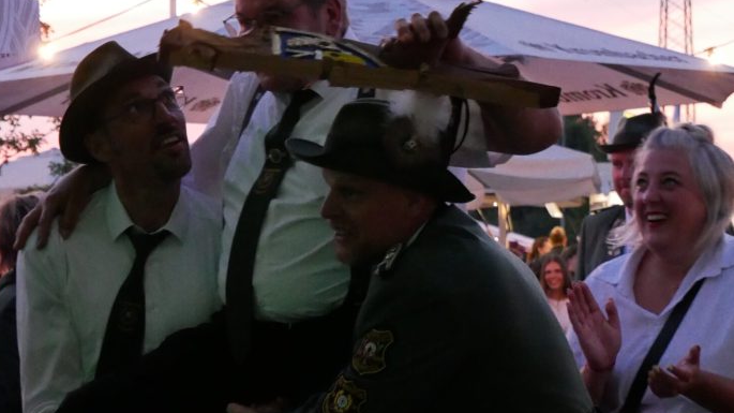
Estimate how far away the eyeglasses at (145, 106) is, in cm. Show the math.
Endpoints: (114, 108), (182, 108)
Physical size ≈ 12.3 cm
Size in pixels = 182 - 114 = 68 px
Focal length ≈ 2600 px
Distance from the camera = focal length * physical size / size in pixels = 2600 * 12.3 / 68 = 470.3 cm
